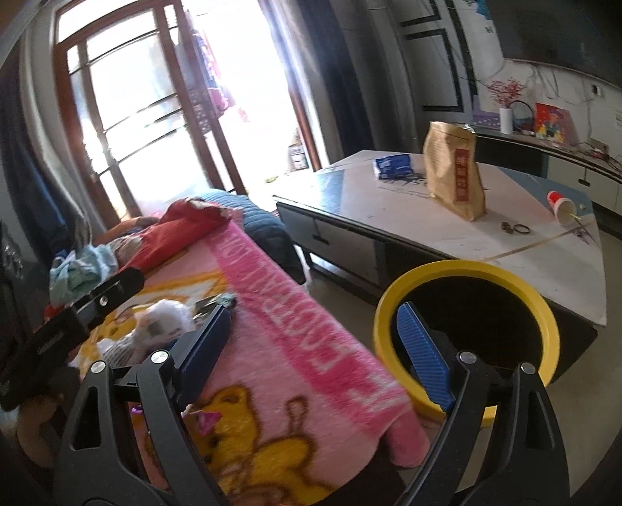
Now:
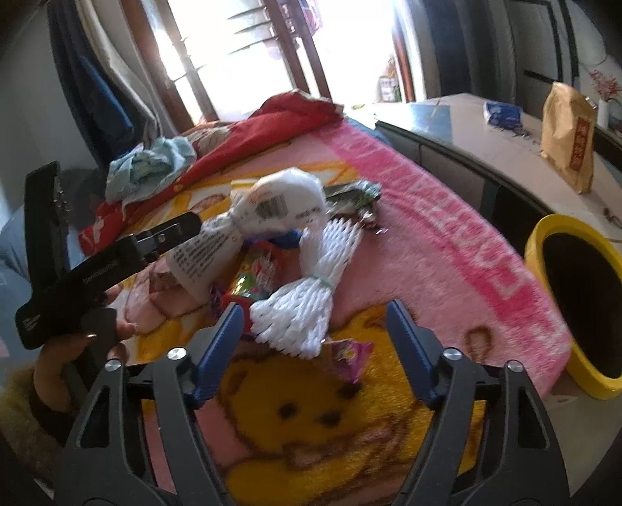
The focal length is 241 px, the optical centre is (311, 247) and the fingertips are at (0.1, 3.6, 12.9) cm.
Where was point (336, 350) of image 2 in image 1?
[198, 417]
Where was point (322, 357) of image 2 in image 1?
[191, 422]
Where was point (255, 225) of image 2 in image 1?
[149, 341]
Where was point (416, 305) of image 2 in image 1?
[251, 385]
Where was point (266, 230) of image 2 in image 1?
[155, 343]
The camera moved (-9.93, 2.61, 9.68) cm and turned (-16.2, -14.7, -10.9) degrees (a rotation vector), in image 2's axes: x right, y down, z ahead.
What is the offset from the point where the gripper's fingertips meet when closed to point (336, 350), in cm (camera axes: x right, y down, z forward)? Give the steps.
In image 1: (198, 417)
Lens distortion: too large to triangulate
Depth by eye ≈ 13.7 cm
Right of the camera ≈ 1.5 cm
Down from the camera ≈ 6.3 cm
From the fingertips = (right, down, depth) - fingertips = (1.5, 6.3, 13.7) - (0.1, 3.6, 12.9) = (1.4, 2.7, 0.8) cm
Between the fingers? no
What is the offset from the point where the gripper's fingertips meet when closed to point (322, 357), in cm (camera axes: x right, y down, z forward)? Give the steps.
In image 1: (191, 422)
Lens distortion: too large to triangulate
Depth by eye ≈ 13.9 cm
Right of the camera ≈ 0.7 cm
Down from the camera ≈ 6.9 cm
From the fingertips = (right, down, depth) - fingertips = (0.7, 6.9, 13.9) - (0.1, 3.6, 12.9) = (0.6, 3.3, 1.0) cm
Between the fingers? no
